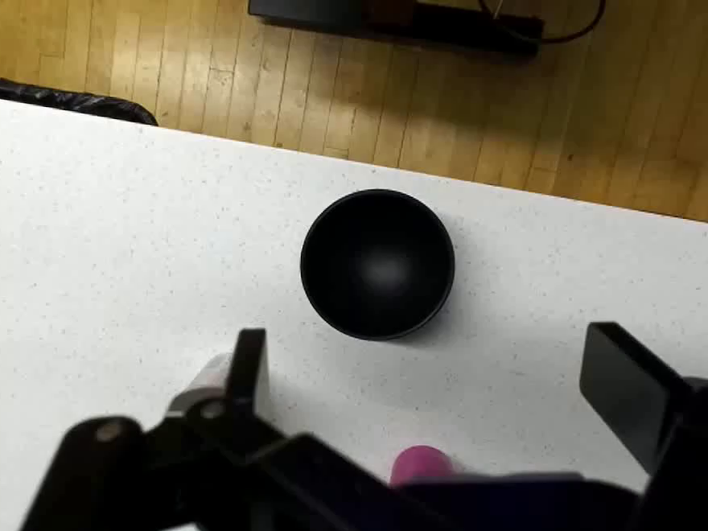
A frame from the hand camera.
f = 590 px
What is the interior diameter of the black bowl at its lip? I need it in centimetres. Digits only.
11.2
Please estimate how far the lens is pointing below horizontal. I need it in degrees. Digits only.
81
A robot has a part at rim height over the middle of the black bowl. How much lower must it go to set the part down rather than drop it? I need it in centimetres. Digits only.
5.3
